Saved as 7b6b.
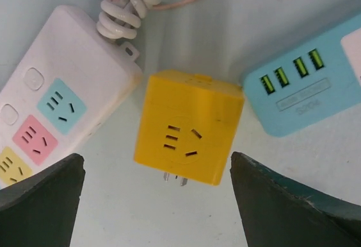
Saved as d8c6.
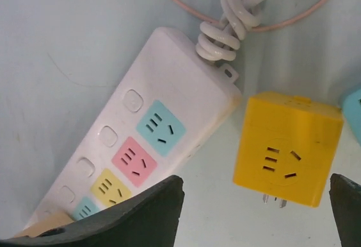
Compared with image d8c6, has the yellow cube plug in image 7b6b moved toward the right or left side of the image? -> left
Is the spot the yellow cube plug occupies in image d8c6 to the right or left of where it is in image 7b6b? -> right
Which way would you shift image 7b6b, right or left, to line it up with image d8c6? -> right
